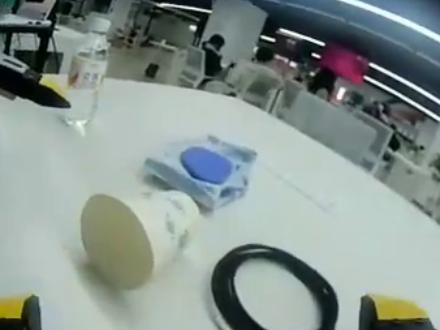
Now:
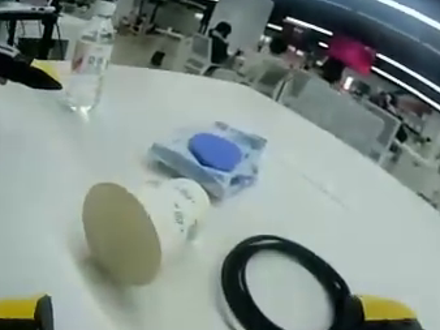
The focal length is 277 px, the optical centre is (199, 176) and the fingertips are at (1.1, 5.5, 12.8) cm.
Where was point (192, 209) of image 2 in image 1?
[182, 219]
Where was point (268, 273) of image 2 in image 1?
[257, 279]
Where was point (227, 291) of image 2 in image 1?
[216, 296]
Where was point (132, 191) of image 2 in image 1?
[126, 202]
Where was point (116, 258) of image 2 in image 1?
[112, 265]
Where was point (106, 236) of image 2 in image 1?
[102, 244]
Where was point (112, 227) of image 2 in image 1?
[108, 236]
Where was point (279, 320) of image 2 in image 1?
[267, 323]
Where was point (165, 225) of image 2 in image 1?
[158, 234]
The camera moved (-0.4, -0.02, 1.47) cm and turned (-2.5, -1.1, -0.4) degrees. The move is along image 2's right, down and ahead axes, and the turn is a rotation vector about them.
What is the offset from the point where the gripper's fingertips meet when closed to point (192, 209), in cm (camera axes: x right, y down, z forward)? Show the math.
In image 1: (182, 219)
Lens distortion: small
Corrected for the turn = (182, 219) rotated by (2.5, 1.1, 0.4) degrees = (187, 207)
Parallax in x = 187 − 192 = -5 px, too small to triangulate
Depth by eye ≈ 20.1 cm
Right of the camera = (x − centre x) × depth / focal length = (192 − 199) × 20.1 / 277 = -0.5 cm
Down from the camera = (y − centre y) × depth / focal length = (209 − 176) × 20.1 / 277 = 2.4 cm
From the fingertips = (right, down, depth) − fingertips = (-0.5, 2.4, 20.1) − (1.1, 5.5, 12.8) = (-1.6, -3.1, 7.3) cm
Would closing now pinch that exact spot? no
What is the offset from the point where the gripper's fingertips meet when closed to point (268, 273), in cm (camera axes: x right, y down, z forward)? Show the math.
In image 1: (257, 279)
Lens distortion: small
Corrected for the turn = (257, 279) rotated by (2.5, 1.1, 0.4) degrees = (261, 266)
Parallax in x = 261 − 268 = -7 px, too small to triangulate
Depth by eye ≈ 24.5 cm
Right of the camera ≈ 6.6 cm
Down from the camera ≈ 9.1 cm
From the fingertips = (right, down, depth) − fingertips = (6.6, 9.1, 24.5) − (1.1, 5.5, 12.8) = (5.5, 3.6, 11.7) cm
Would closing now pinch that exact spot? no
